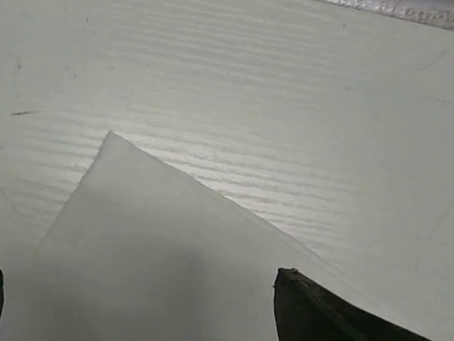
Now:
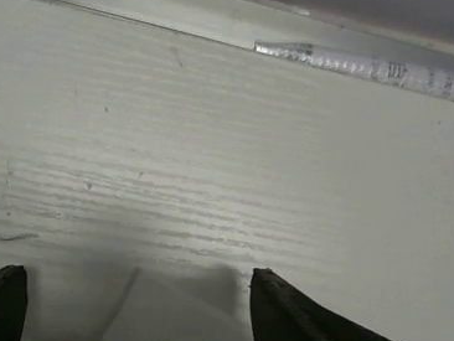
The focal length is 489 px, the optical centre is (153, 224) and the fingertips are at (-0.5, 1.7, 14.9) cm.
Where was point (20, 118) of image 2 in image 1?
[25, 28]
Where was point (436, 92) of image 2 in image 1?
[351, 5]
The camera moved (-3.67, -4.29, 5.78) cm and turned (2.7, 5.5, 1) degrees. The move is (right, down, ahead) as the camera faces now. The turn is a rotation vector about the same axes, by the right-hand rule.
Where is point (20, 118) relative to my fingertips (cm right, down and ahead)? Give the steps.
Same point in image 1: (25, 28)
Lens distortion: small
Without the rotation = (25, 28) rotated by (-2.7, -5.5, -1) degrees = (-27, 51)
Parallax in y = 51 − 118 = -67 px
Pixels from centre = 51 − 224 = -173 px
Depth = (focal length × move down − pixels from centre × move ahead) ÷ parallax = (489 × (-4.29) − (-173) × 5.78) ÷ (-67) = (-2097.81 − (-999.94)) ÷ (-67) = -1097.87 ÷ (-67) = 16.4 cm
Right of the camera = (x − centre x) × depth ÷ focal length = (20 − 153) × 16.4 ÷ 489 = -4.5 cm
Down from the camera = (y − centre y) × depth ÷ focal length = (118 − 224) × 16.4 ÷ 489 = -3.6 cm
Offset = (right, down, depth) − fingertips = (-4.5, -3.6, 16.4) − (-0.5, 1.7, 14.9) = (-4.0, -5.3, 1.5) cm
Between the fingers? no
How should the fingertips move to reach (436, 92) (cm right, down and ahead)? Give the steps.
Same point in image 1: (351, 5)
Lens distortion: small
Without the rotation = (351, 5) rotated by (-2.7, -5.5, -1) degrees = (292, 36)
Parallax in x = 292 − 436 = -144 px
Pixels from centre = 292 − 153 = 139 px
Depth = (focal length × move right − pixels from centre × move ahead) ÷ parallax = (489 × (-3.67) − 139 × 5.78) ÷ (-144) = (-1794.63 − 803.42) ÷ (-144) = -2598.05 ÷ (-144) = 18.0 cm
Right of the camera ≈ 10.6 cm
Down from the camera ≈ -4.9 cm
Offset = (right, down, depth) − fingertips = (10.6, -4.9, 18.0) − (-0.5, 1.7, 14.9) = (11.1, -6.6, 3.1) cm
Between the fingers? no
